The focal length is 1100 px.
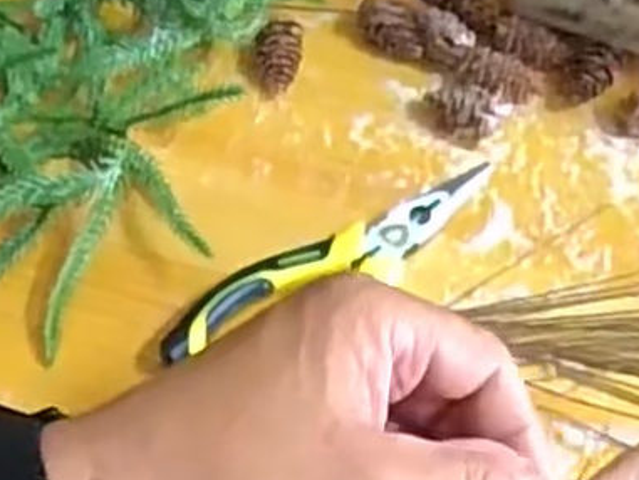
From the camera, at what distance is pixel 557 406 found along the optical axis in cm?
43.3

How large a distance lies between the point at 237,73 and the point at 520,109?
5.17 inches

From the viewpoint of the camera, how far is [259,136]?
1.588 feet

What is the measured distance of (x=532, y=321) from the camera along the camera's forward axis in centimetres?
44.9

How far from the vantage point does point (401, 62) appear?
0.513 m

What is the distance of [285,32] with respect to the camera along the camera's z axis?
0.489 meters

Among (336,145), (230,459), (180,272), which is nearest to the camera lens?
(230,459)

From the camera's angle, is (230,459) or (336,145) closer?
(230,459)

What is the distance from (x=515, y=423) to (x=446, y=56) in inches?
8.96

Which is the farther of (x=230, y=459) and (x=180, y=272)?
(x=180, y=272)

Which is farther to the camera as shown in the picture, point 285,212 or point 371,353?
point 285,212

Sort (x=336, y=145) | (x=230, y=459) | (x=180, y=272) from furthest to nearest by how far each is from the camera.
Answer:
(x=336, y=145), (x=180, y=272), (x=230, y=459)

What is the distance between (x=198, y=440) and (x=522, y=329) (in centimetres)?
20.5

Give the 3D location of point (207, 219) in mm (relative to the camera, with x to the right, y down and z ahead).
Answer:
(-46, -9, 451)

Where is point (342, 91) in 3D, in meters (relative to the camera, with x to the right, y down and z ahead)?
(0.011, -0.068, 0.502)

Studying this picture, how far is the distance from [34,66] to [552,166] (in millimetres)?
229

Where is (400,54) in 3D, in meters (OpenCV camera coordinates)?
(0.037, -0.086, 0.509)

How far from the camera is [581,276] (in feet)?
1.520

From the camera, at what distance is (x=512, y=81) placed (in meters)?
0.492

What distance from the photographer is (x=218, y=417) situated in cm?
27.7

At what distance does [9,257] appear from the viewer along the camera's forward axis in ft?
1.432

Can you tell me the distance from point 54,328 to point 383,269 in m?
0.130

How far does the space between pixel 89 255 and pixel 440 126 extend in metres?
0.168
